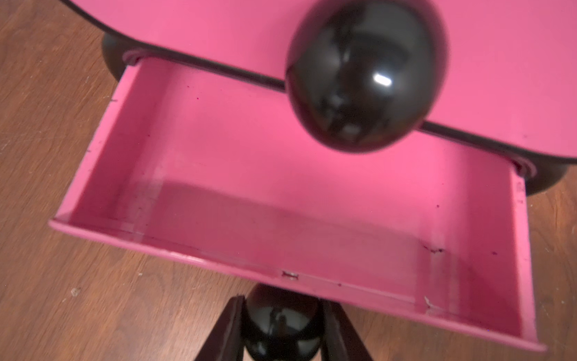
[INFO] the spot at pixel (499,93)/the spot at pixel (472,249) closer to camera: The spot at pixel (499,93).
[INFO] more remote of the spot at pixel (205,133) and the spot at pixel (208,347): The spot at pixel (205,133).
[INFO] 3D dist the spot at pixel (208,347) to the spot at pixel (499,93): 11 cm.
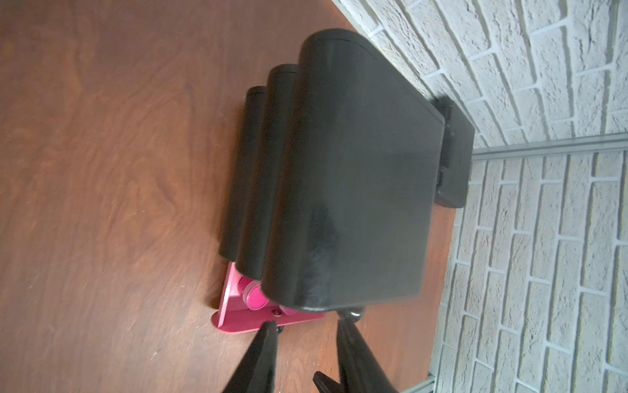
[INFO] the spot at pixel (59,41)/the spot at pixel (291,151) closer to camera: The spot at pixel (291,151).
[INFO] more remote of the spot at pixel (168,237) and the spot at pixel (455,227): The spot at pixel (455,227).
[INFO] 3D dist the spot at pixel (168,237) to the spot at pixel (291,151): 19 cm.
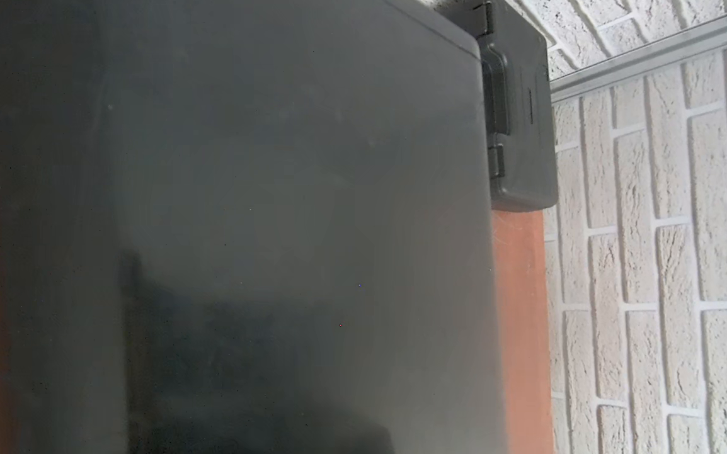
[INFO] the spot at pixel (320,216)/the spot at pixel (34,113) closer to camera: The spot at pixel (34,113).
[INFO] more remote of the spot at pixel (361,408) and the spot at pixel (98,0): The spot at pixel (361,408).
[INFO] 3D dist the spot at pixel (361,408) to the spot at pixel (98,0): 11 cm.
